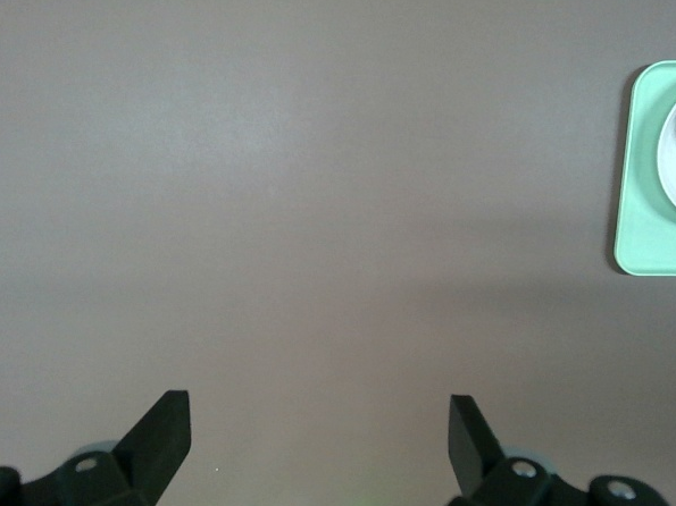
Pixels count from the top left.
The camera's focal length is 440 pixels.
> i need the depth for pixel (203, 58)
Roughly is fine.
Roughly 565 millimeters.
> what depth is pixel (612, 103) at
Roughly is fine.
Roughly 540 millimeters.
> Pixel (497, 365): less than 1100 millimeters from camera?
Yes.
